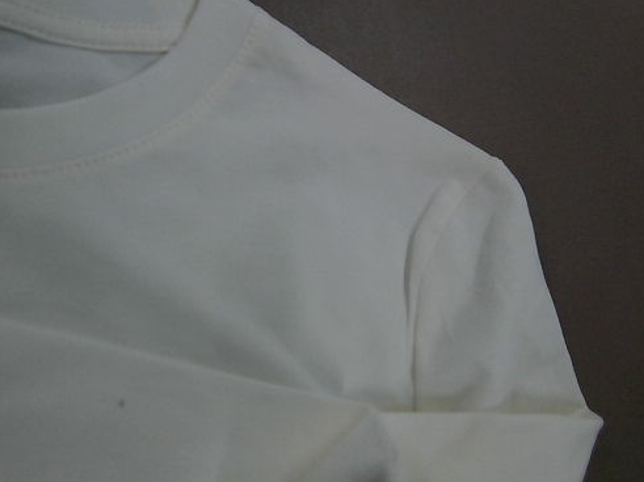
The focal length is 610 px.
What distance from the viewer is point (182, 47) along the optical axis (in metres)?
0.228

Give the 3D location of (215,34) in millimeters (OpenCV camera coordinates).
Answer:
(-41, -80, 234)

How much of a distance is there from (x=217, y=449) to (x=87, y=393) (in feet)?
0.142

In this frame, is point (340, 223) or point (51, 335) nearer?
point (51, 335)

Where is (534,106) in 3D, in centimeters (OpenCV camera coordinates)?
(10.1, -6.4, 28.2)

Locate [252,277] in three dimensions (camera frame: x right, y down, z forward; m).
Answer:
(-0.024, 0.013, 0.214)

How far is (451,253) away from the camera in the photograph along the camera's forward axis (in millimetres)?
244

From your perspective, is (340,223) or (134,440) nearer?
(134,440)

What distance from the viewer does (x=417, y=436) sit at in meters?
0.210

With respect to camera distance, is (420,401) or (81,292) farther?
(420,401)

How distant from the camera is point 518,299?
0.814 feet

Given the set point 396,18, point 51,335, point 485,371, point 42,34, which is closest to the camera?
point 51,335

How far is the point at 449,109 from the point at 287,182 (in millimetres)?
86

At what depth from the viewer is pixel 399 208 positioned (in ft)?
0.794

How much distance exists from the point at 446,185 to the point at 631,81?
139 mm

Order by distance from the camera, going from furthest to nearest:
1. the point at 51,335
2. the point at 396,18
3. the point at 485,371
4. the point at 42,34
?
1. the point at 396,18
2. the point at 485,371
3. the point at 42,34
4. the point at 51,335

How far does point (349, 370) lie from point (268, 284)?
42mm

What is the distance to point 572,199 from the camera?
0.275 metres

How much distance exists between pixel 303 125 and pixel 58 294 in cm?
10.7

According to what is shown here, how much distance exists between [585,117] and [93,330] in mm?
241

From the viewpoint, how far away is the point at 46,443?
0.179 metres

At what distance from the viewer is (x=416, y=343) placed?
229mm

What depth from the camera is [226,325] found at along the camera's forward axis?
20.6 centimetres
